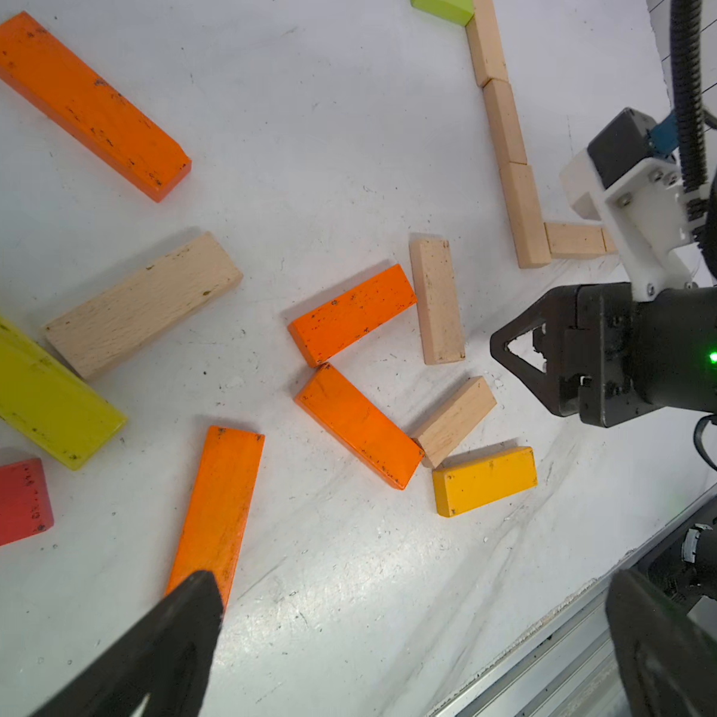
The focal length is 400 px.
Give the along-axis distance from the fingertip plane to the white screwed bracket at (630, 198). Approximately 16.2 cm.
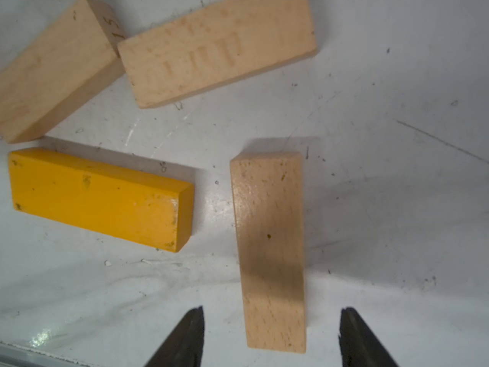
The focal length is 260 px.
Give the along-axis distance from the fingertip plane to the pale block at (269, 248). Approximately 2.3 cm.
